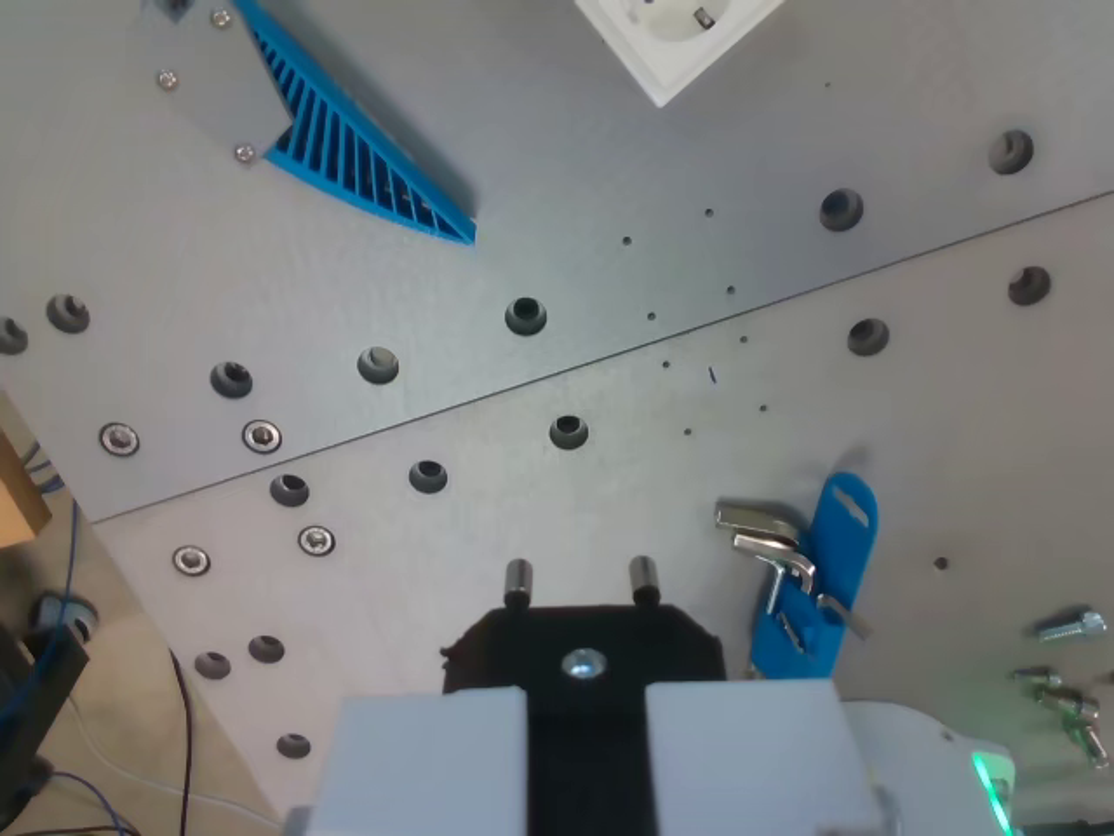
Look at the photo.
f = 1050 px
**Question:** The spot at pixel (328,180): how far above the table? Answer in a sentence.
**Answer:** It's 3.4 cm up.

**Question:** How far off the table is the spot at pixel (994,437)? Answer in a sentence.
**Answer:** Its height is 0.0 cm.

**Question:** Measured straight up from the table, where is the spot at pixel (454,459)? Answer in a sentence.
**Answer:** Its height is 0.0 cm.

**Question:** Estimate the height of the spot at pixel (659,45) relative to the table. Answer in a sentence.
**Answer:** It's 5.1 cm up.

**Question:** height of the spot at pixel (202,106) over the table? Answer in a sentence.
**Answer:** Its height is 4.1 cm.

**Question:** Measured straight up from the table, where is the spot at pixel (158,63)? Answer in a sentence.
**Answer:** Its height is 4.1 cm.

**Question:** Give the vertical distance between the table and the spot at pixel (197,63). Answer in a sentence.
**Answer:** It's 4.1 cm up.

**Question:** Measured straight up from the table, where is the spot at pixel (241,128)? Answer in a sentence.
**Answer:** It's 4.1 cm up.

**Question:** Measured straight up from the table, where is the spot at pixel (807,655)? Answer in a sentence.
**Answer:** Its height is 4.1 cm.

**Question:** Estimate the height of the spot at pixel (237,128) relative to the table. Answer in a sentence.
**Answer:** Its height is 4.1 cm.

